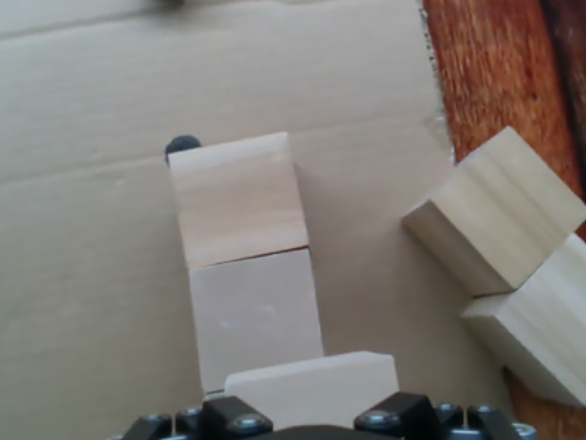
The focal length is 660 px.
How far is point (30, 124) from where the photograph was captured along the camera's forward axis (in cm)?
40.2

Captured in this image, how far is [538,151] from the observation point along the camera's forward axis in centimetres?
39.1

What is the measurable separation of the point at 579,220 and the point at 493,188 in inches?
1.80

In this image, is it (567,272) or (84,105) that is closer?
(567,272)

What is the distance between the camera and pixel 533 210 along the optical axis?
1.064 feet

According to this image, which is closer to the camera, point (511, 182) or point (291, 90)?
point (511, 182)

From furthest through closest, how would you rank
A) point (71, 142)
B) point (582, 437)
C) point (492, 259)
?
point (71, 142) → point (582, 437) → point (492, 259)

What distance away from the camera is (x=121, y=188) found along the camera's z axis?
1.289 feet

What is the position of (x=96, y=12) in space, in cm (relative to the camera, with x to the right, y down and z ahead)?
(-11.8, -12.5, 40.9)

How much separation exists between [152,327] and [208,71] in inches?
6.01

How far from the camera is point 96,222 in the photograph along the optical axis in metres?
0.391

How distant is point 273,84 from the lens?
39.7 centimetres

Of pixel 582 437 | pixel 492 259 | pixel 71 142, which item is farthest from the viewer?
pixel 71 142

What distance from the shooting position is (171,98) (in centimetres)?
39.9

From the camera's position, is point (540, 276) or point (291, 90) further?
point (291, 90)

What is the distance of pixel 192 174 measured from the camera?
330 millimetres

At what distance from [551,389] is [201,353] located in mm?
175

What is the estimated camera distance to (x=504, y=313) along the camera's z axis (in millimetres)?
316

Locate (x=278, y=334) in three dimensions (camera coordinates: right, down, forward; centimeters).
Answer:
(-0.7, 5.4, 31.6)

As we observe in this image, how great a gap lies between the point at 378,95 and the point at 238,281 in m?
0.149

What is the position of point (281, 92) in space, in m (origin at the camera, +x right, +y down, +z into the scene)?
(-0.007, -0.076, 0.397)

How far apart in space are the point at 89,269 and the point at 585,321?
0.267 metres

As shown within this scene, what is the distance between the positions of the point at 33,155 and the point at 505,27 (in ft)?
0.960
